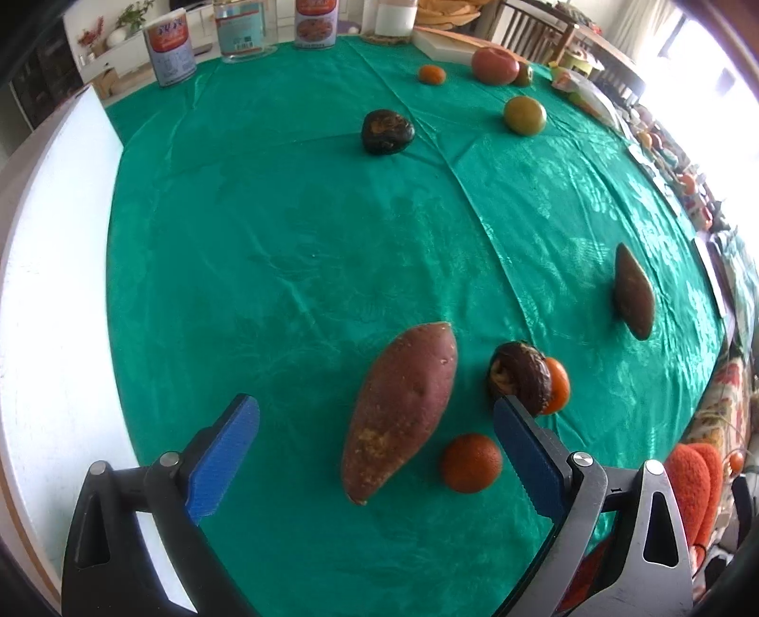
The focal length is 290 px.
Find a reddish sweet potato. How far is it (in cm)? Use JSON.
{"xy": [398, 407], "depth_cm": 11.5}
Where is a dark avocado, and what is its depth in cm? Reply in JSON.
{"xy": [387, 131], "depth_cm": 18.9}
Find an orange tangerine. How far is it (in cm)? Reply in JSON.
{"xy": [470, 463], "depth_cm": 11.9}
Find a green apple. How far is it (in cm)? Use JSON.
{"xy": [524, 115], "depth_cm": 22.7}
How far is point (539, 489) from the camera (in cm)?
6.6
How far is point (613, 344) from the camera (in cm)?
17.8
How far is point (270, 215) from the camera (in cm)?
17.7
